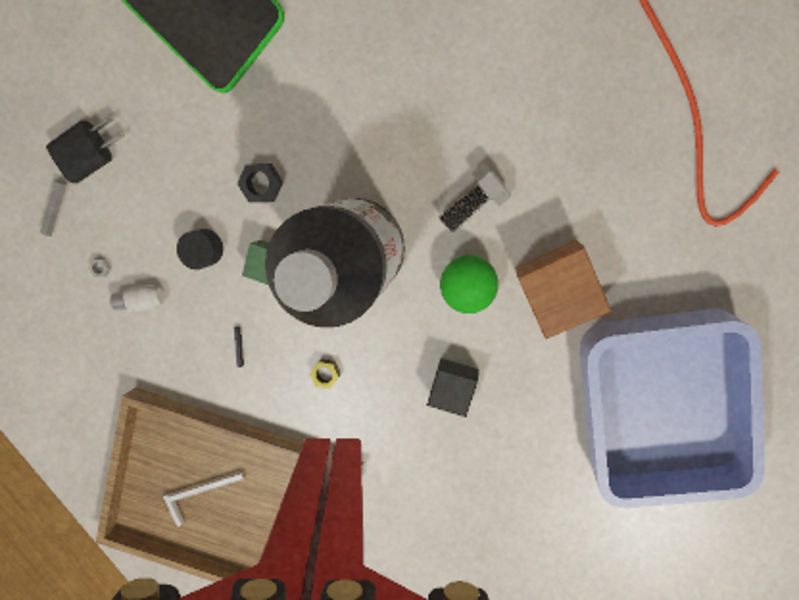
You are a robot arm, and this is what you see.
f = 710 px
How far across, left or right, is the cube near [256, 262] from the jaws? Left: 8.1 cm.
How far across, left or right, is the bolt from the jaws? Right: 6.9 cm.
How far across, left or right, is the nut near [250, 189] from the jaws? Left: 8.5 cm.
